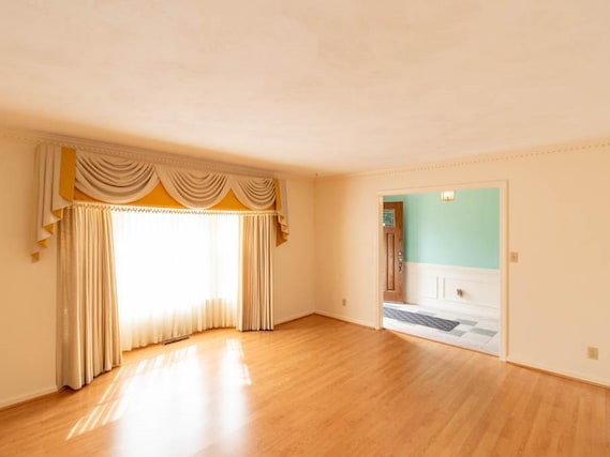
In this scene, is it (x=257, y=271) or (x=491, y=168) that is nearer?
(x=491, y=168)

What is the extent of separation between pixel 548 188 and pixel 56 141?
5.11 m

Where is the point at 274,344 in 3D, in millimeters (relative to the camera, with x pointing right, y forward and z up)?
(-419, 4183, -1581)

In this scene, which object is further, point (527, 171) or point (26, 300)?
point (527, 171)

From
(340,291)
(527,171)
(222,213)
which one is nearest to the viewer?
(527,171)

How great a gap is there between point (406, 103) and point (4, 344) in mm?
3905

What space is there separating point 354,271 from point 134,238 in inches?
131

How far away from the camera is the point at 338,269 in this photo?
5.42 m

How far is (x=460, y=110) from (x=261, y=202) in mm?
2919

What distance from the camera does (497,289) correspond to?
5.67 meters

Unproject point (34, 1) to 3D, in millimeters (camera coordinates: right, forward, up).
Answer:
(-1030, 1123, 865)

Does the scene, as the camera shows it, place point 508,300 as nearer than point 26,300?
No

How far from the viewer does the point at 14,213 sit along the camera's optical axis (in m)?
2.68

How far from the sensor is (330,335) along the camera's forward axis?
456 cm

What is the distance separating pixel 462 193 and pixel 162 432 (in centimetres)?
600

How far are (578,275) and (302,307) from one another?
3.74 m

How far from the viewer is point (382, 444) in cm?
229

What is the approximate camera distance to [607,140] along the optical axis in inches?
124

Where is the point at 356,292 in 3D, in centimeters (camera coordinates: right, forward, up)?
(84, 515, -107)

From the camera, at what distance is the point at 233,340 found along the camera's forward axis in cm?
424

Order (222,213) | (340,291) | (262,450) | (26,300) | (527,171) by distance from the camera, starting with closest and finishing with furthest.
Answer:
(262,450) < (26,300) < (527,171) < (222,213) < (340,291)

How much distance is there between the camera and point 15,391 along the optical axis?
2657 mm

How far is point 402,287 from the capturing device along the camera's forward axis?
21.8 feet
